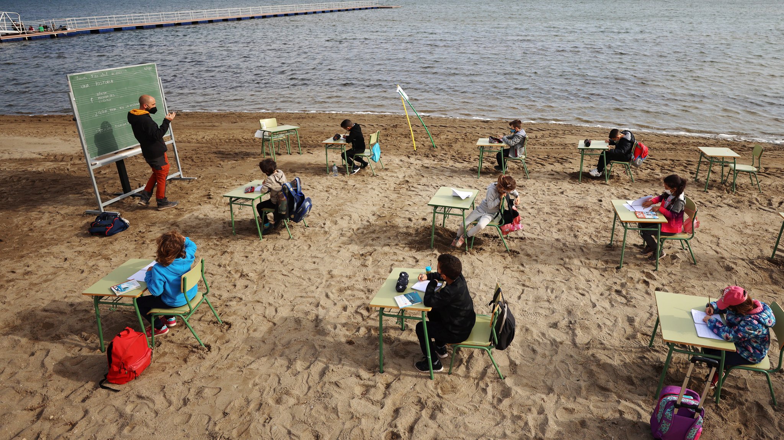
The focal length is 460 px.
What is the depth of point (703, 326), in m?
4.055
